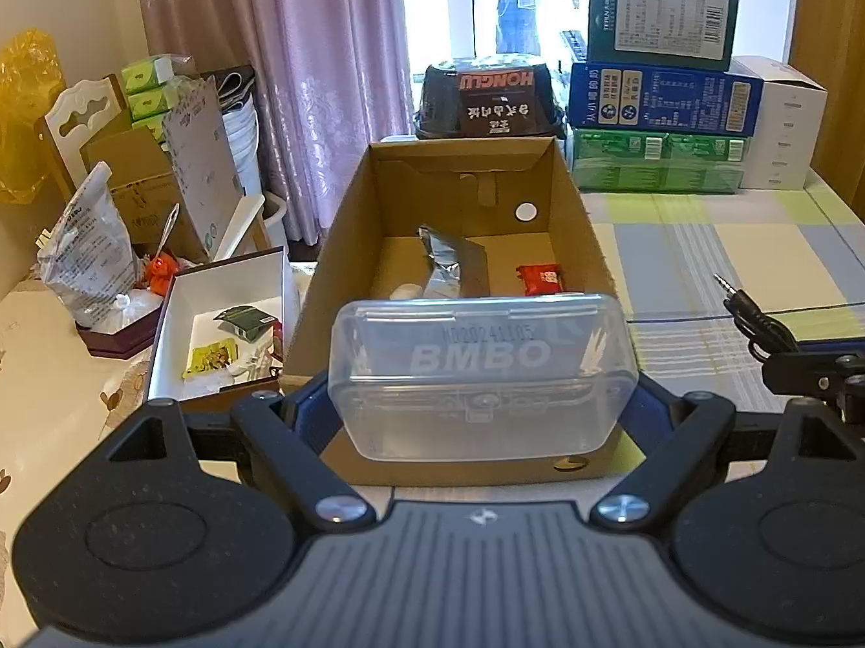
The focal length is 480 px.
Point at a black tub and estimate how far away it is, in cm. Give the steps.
Position in the image: (490, 97)
Endpoints: (420, 98), (554, 95)
Span in the image = √((554 - 420)² + (98 - 95)²) = 134 px
Physical span ≈ 18.0 cm
Depth = focal length · physical span / span in the image = 480 · 18.0 / 134 = 64.5 cm
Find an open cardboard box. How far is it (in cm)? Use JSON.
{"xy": [344, 230], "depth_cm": 42.0}
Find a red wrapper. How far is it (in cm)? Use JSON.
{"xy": [543, 280], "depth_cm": 49.4}
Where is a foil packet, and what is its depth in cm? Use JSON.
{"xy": [445, 262], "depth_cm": 45.5}
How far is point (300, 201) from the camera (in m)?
1.743
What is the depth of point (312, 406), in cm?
10.8
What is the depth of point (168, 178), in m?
0.931
